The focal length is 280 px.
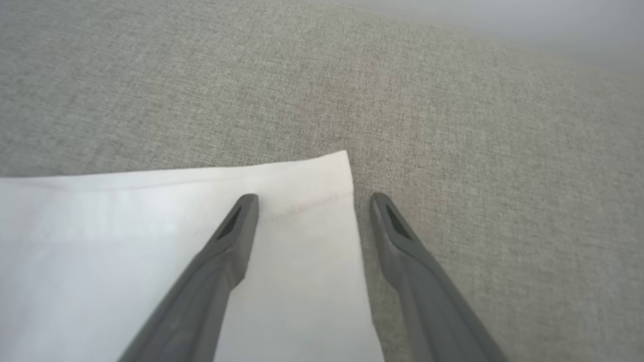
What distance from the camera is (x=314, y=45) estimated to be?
0.140m

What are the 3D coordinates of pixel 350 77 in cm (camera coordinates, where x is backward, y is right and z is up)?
(-13.4, 1.4, 5.0)

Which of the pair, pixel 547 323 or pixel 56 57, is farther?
pixel 56 57

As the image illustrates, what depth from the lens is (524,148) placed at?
12.8 centimetres

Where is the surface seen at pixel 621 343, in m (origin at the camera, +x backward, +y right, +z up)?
(-0.102, 0.113, -0.062)

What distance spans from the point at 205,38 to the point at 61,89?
6.7 cm

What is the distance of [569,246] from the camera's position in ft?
0.370

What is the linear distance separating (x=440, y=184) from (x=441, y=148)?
1.7 cm

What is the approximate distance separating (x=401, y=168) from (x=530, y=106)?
0.265 ft

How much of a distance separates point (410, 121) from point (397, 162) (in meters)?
0.023

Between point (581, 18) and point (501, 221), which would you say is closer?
point (501, 221)

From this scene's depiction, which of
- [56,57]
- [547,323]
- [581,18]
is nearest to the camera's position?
[547,323]

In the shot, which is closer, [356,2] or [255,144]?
[255,144]

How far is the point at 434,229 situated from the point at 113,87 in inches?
5.80

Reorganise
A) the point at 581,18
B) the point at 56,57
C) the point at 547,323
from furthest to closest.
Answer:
the point at 581,18, the point at 56,57, the point at 547,323

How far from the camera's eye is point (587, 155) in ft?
0.429

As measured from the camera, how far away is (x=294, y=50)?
0.138m

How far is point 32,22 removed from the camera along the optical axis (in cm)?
13.2

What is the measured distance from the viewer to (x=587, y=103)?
0.471 ft

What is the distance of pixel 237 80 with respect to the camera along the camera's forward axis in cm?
12.8

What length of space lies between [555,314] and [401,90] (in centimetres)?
11.0

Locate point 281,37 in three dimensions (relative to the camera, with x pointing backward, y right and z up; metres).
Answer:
(-0.141, -0.021, 0.073)

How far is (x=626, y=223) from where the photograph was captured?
0.391ft
